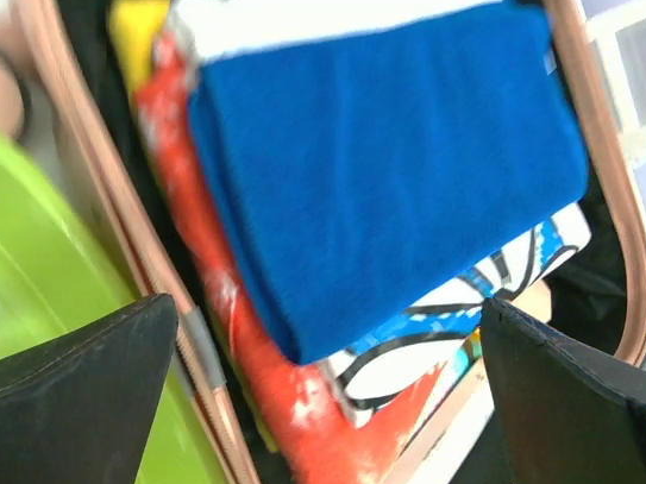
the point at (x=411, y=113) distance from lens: 29.4 cm
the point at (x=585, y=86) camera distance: 43.1 cm
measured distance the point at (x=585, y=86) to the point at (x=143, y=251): 40.2 cm
